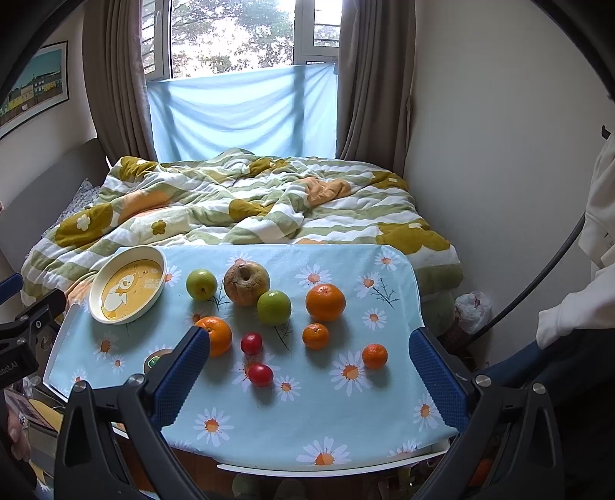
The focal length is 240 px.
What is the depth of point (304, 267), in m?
0.44
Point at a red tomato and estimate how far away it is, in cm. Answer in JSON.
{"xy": [261, 375], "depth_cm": 27.1}
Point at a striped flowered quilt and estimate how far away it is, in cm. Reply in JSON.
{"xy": [133, 202], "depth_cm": 80.5}
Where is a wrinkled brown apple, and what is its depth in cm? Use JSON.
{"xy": [246, 280], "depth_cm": 35.1}
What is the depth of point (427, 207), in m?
1.08
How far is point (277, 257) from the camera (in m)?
0.46
